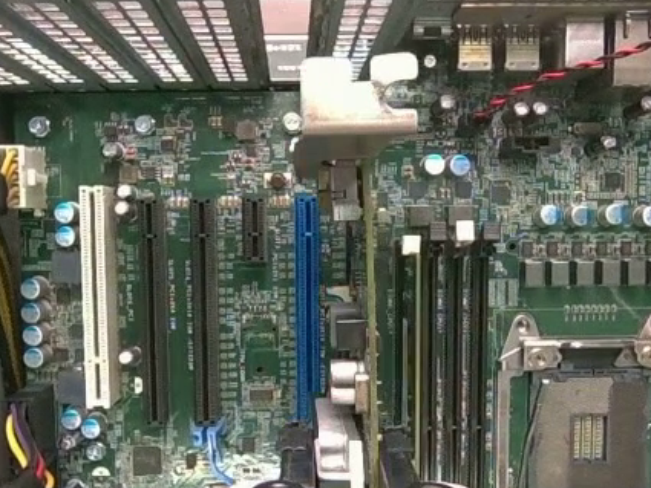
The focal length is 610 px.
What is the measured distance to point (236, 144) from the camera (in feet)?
0.785

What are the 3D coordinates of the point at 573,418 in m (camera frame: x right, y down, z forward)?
(0.102, 0.072, 0.247)

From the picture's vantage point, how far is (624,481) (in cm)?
24.9

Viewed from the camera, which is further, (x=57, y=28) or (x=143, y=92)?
(x=143, y=92)

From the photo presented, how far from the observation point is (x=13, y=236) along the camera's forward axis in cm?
22.8

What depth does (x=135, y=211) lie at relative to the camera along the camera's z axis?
0.234 meters

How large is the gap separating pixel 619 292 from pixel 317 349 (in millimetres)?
125

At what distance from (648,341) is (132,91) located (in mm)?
230

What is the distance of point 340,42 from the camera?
0.597ft

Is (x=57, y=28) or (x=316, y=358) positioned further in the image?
(x=316, y=358)

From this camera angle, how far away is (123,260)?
0.777 feet

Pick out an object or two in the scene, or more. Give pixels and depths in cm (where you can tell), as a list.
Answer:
- empty CPU socket (582, 426): 24.8 cm
- gpu (346, 380)

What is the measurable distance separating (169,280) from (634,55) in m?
0.191

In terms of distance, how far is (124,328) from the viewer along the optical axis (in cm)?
23.7

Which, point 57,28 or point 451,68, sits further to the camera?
point 451,68

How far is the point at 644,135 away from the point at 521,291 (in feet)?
0.263

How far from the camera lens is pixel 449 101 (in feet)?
0.757

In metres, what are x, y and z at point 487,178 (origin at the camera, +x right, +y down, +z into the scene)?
(0.065, -0.026, 0.245)
